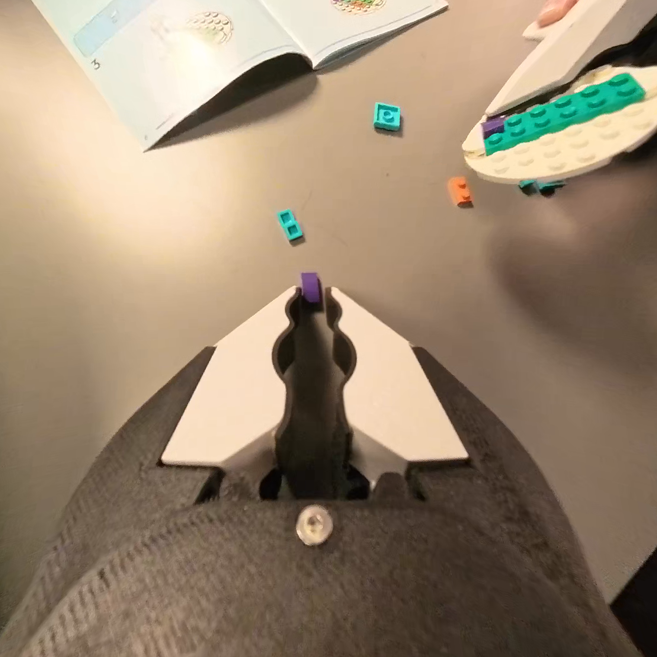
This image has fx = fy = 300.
depth of the point at <557, 169>
Answer in centimeters. Number only.
10.8
What's the z-distance of the point at <570, 55> from the camera? Answer in centimeters. Number only.
11.8
Is the gap between the camera and the point at <96, 192> smaller than 35 cm? (Y/N)
Y
What's the z-distance of the point at <156, 316> from the camera? Answer in centimeters. Number only.
14.2
Need depth of the point at <25, 351> from the camera. Answer in centimeters. Number only.
13.0
